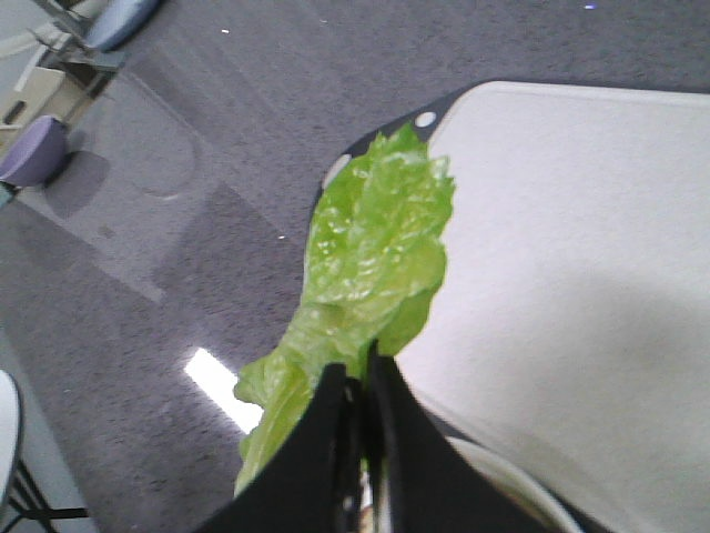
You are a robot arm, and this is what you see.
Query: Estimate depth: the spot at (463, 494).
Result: 6.8 cm
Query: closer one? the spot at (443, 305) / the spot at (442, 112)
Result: the spot at (443, 305)
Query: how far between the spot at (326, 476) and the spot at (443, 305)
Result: 27.0 cm
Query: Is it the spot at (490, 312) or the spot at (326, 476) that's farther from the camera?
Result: the spot at (490, 312)
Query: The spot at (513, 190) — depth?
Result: 35.8 cm
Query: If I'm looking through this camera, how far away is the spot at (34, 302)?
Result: 67.8 cm
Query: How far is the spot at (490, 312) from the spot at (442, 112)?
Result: 19.4 cm
